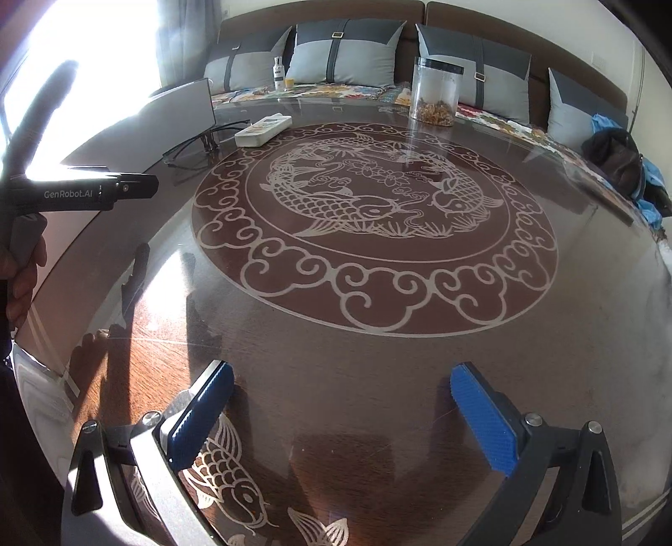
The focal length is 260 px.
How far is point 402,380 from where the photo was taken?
0.111 meters

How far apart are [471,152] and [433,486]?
355 mm

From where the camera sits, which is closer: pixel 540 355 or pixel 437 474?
pixel 437 474

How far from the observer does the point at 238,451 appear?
90 mm

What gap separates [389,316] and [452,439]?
0.070 meters

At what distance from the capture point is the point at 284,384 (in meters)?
0.111

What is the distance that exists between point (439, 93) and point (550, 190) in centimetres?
23.2

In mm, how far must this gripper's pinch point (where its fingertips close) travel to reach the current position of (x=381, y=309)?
33

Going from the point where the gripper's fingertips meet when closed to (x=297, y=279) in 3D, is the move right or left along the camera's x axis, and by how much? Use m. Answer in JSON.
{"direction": "left", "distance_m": 0.025}

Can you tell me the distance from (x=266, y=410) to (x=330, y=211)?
0.465 feet

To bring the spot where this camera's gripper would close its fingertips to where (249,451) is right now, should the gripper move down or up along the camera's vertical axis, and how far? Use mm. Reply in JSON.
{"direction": "down", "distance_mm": 34}

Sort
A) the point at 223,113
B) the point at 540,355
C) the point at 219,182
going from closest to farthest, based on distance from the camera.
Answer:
the point at 540,355 → the point at 219,182 → the point at 223,113

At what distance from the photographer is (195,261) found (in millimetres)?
157

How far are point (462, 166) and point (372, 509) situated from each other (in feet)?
1.015

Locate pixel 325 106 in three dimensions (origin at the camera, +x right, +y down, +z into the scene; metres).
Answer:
(-0.027, -0.343, 0.401)

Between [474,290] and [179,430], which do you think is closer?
[179,430]

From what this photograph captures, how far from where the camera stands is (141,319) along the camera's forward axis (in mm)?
128

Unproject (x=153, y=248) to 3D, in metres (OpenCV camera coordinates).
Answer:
(-0.150, -0.032, 0.168)

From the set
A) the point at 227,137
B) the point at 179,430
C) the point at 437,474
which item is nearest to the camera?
the point at 179,430

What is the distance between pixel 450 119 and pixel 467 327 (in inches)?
15.44

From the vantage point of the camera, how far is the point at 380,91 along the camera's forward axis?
78.2 cm

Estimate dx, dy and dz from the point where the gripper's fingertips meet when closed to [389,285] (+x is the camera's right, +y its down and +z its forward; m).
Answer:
(0.027, -0.038, 0.015)

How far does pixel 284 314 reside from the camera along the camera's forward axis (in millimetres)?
133

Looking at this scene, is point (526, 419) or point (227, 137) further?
point (227, 137)

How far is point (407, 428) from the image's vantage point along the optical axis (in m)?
0.098

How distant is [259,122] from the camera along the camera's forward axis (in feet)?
0.986

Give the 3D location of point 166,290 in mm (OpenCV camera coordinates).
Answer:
(-114, 1, 143)
